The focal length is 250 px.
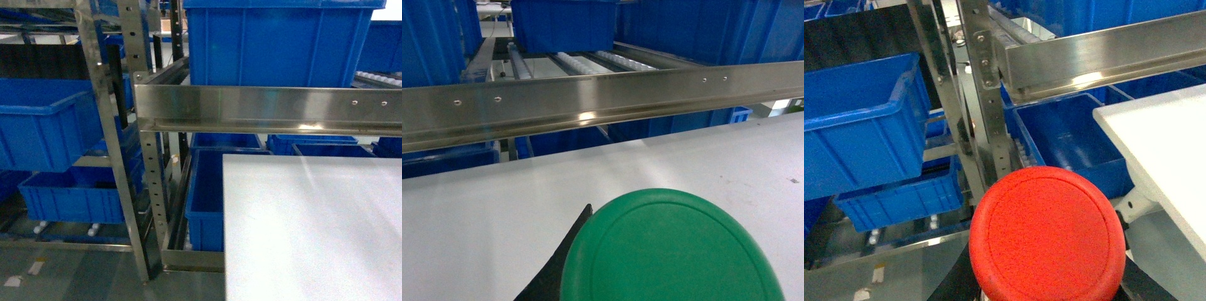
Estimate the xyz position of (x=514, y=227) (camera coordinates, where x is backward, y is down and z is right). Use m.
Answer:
(-0.388, 0.116, -0.142)

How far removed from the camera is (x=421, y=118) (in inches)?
14.54

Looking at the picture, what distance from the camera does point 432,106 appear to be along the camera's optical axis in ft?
1.20

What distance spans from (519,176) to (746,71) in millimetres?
529

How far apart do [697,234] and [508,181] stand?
0.44 meters

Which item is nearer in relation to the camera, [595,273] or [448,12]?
[595,273]

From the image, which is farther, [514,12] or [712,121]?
[712,121]

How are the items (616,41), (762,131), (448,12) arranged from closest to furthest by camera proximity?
1. (448,12)
2. (762,131)
3. (616,41)

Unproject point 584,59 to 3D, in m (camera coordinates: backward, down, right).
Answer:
(-0.926, -0.343, -0.083)

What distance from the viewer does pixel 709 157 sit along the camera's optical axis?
1.880 ft

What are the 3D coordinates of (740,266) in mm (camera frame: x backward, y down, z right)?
(-69, 31, 37)

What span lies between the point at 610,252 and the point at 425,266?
1.223 ft

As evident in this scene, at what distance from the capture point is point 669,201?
0.08 meters

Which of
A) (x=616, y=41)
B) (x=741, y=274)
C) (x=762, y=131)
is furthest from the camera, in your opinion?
(x=616, y=41)

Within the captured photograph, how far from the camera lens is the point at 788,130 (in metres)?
0.70

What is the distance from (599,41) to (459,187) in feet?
2.29

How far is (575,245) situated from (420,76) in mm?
400

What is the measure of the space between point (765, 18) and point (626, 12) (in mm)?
541

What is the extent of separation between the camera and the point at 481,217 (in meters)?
0.40

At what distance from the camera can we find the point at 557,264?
0.08 m

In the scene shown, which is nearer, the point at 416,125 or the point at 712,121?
the point at 416,125

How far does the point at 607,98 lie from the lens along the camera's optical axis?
471 millimetres

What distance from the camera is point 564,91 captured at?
0.43 m
